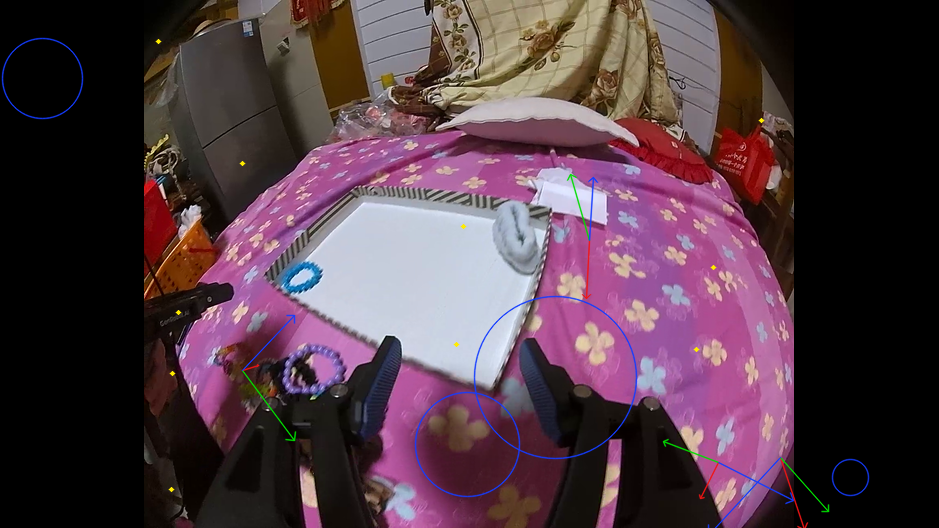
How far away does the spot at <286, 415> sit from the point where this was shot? 2.4in.
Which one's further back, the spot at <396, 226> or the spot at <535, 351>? The spot at <396, 226>.
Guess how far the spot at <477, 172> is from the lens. 17.8in.
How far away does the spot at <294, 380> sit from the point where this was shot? 7.7in.
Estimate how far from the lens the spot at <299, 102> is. 43.9in.
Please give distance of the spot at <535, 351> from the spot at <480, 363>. 4.6in.
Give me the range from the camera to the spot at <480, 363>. 8.1in.
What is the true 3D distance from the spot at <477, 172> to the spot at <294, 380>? 17.7in.
